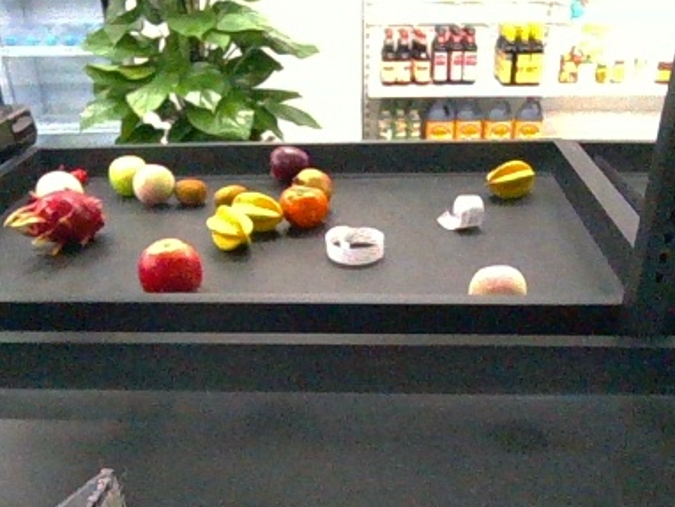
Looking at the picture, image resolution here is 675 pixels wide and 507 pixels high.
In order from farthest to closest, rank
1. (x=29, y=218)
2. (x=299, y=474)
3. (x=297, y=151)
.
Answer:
(x=297, y=151) > (x=29, y=218) > (x=299, y=474)

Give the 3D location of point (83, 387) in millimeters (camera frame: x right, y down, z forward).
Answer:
(-310, 164, 847)

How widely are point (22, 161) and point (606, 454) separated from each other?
1.316 meters

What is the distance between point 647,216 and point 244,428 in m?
0.506

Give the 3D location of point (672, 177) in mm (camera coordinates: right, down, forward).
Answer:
(354, -79, 750)

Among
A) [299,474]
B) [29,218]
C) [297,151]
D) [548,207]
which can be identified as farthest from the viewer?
[297,151]

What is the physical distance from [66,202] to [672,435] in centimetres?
102.1

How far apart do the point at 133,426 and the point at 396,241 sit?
602 mm

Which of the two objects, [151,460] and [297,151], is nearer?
[151,460]

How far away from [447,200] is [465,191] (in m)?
0.061

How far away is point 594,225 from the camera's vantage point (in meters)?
1.223

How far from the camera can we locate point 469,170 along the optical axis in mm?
1569

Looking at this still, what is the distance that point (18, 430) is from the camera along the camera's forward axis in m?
0.778

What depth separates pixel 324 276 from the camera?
1.117 meters

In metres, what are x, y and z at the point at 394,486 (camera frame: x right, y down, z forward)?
(0.058, 0.235, 0.687)

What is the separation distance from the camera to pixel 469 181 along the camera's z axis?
1.509 meters

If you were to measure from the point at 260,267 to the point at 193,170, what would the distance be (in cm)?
54.4

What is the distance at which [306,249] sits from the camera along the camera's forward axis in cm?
121.0

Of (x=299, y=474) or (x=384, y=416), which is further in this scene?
(x=384, y=416)

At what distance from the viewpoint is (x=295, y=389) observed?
2.727 feet

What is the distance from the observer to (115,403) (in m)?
0.819

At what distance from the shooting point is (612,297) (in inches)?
34.81

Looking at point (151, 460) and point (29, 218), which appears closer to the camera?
point (151, 460)
